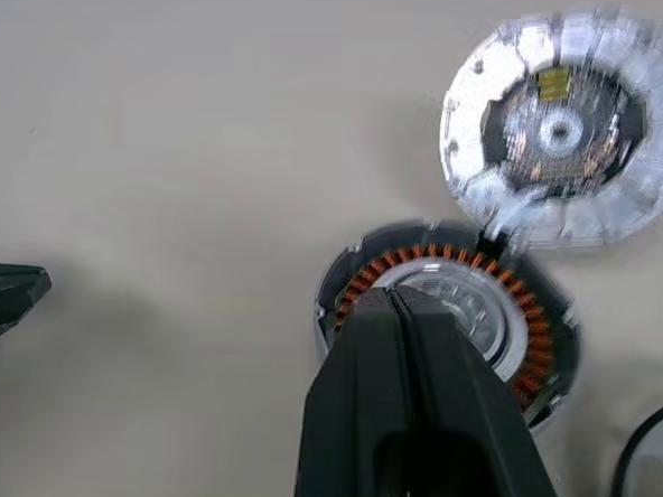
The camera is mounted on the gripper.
estimated 3D distance, the surface at x=454, y=302 to the surface at x=465, y=294: 0.5 cm
the surface at x=454, y=302 camera distance: 15.4 cm
further back: the surface at x=528, y=329 or the surface at x=30, y=308: The surface at x=30, y=308
lens-to-surface at x=465, y=294 distance: 15.5 cm
depth at the surface at x=386, y=238: 16.9 cm
